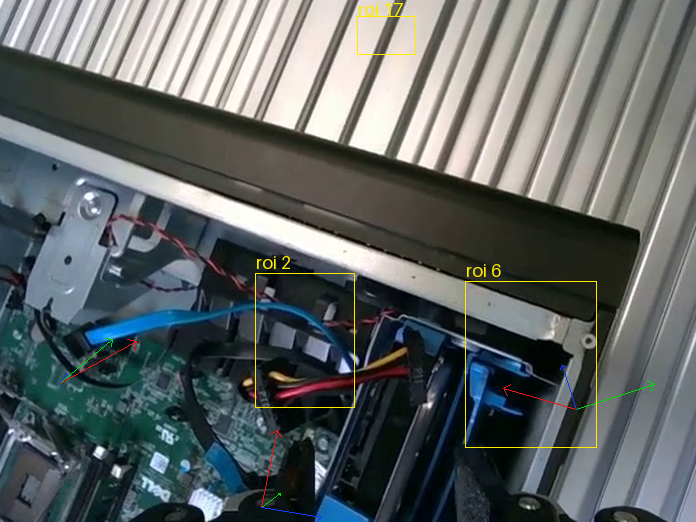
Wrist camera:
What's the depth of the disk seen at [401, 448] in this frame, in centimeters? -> approx. 19 cm
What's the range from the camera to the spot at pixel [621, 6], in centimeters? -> approx. 35 cm
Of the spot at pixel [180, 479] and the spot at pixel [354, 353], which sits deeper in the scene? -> the spot at pixel [180, 479]
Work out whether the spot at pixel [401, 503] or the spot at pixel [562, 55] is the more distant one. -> the spot at pixel [562, 55]
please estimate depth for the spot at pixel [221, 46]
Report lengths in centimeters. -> approx. 44 cm
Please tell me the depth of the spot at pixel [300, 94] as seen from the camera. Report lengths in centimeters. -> approx. 41 cm
